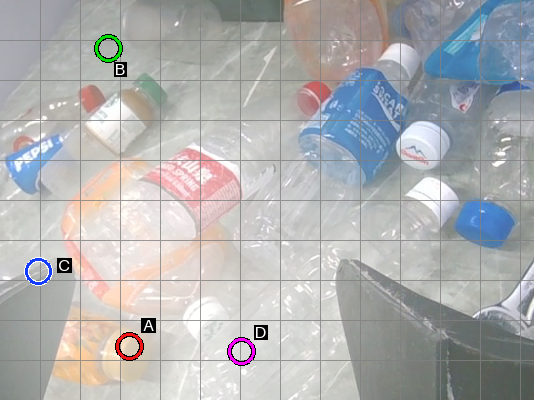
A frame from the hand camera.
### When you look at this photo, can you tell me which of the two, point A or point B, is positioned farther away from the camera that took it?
point B

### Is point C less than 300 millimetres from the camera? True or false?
True.

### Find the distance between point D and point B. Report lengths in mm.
529

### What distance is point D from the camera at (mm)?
342

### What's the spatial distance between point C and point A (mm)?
246

